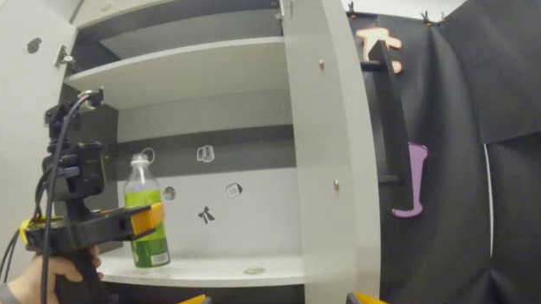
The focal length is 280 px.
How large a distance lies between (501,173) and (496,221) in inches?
7.71

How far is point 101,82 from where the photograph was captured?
51.7 cm

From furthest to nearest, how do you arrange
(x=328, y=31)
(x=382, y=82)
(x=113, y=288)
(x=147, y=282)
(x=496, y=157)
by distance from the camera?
(x=496, y=157)
(x=113, y=288)
(x=147, y=282)
(x=382, y=82)
(x=328, y=31)

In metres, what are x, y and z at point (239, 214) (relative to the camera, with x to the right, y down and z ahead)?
(-0.073, 0.165, 0.627)

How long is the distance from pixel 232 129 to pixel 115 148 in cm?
33.9

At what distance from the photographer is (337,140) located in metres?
0.17

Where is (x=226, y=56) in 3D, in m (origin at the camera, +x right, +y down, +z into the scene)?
(-0.082, -0.208, 0.492)

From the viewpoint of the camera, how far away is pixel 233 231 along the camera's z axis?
62.1cm

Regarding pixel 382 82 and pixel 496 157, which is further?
pixel 496 157

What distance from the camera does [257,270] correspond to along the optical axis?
1.411 feet

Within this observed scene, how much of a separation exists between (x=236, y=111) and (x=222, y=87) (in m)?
0.08

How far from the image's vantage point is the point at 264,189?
2.072 ft

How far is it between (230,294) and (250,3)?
81.4 centimetres

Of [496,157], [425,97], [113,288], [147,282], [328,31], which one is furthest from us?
[425,97]

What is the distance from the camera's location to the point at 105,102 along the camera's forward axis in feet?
2.07

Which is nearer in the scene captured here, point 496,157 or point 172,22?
point 172,22

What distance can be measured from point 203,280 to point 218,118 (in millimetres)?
435

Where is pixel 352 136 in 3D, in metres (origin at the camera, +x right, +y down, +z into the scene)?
(0.043, -0.010, 0.142)

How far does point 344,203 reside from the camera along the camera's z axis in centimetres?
15.8

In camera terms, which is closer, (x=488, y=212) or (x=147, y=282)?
(x=147, y=282)

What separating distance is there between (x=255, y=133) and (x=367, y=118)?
52.2cm

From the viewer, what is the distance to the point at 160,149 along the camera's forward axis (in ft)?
2.23

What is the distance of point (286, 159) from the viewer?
638 millimetres
